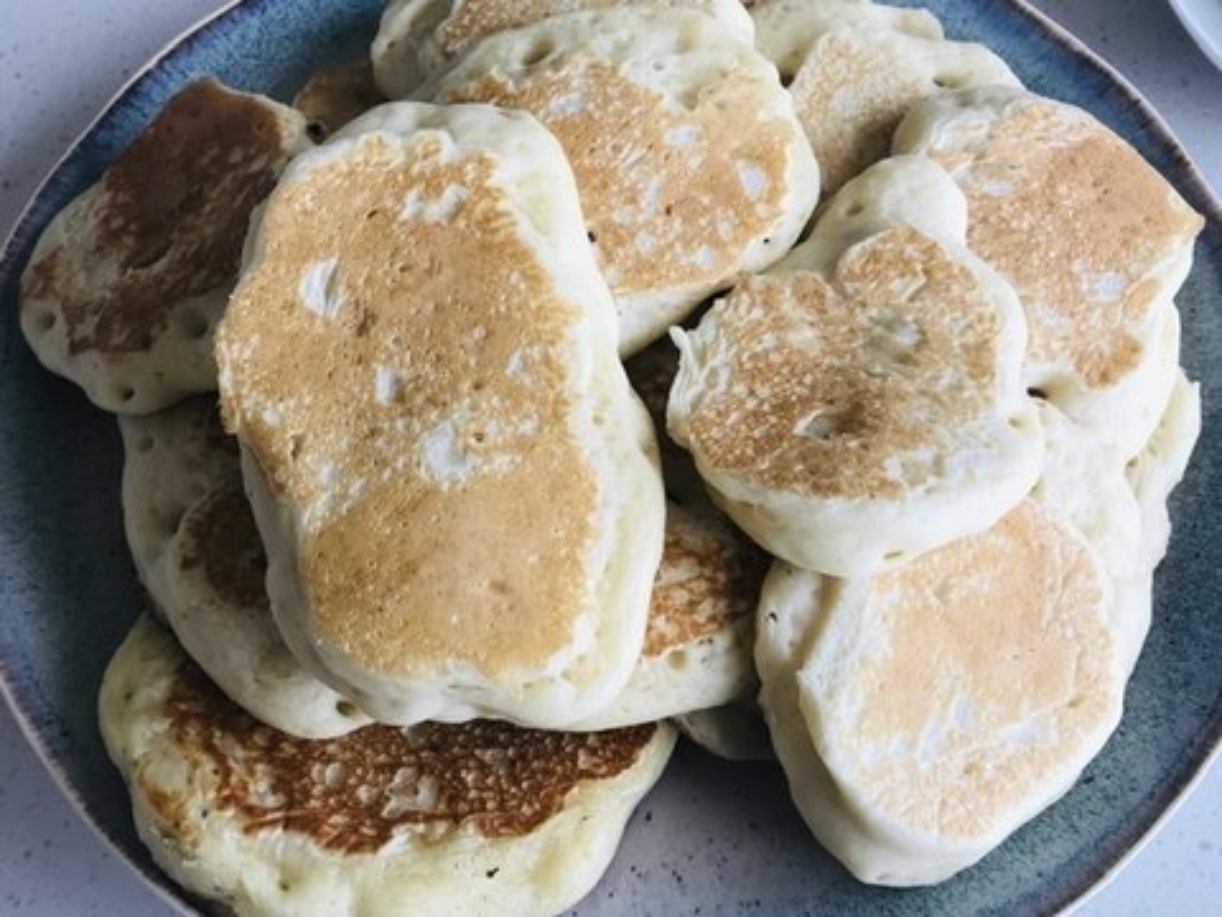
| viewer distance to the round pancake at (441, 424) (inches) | 19.0 |
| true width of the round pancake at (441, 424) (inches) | 3.0 |
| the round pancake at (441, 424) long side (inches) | 4.7 |
